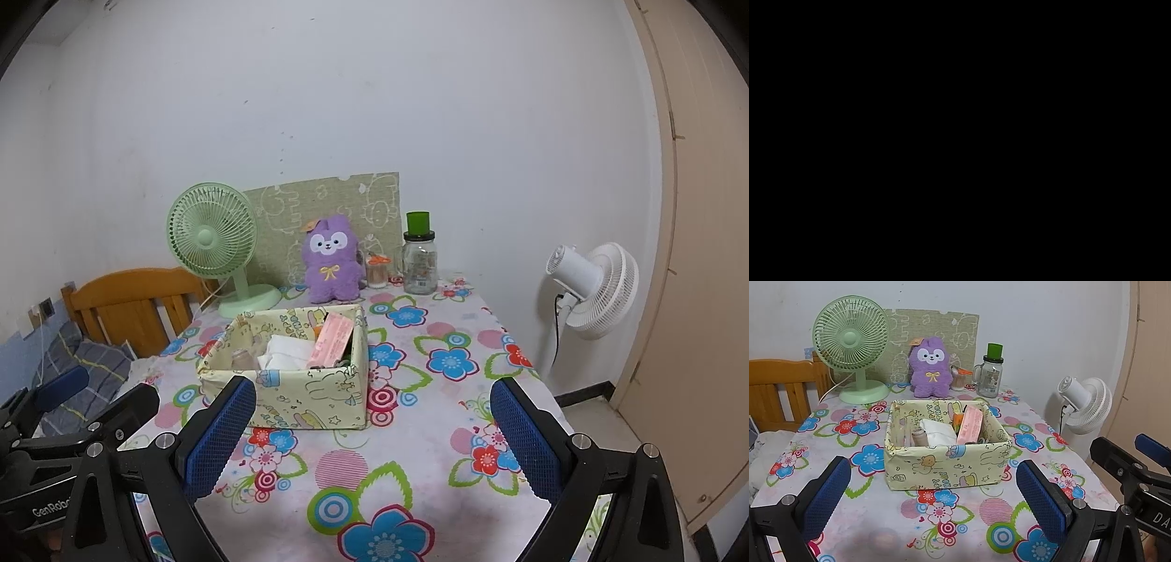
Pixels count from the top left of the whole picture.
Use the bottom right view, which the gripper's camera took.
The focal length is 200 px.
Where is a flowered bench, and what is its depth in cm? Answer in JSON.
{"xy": [872, 515], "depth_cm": 26.0}
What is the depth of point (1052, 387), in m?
0.878
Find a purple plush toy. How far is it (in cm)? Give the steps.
Location: (931, 368)
Edges: (912, 369), (949, 366)
Span in the image = sqrt((949 - 912)^2 + (369 - 366)^2) = 37 px
Physical span: about 12.8 cm
Distance from the camera = focal length * physical span / span in the image = 200 * 12.8 / 37 = 69.2 cm
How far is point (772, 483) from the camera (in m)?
0.265
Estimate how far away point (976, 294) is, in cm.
66.3
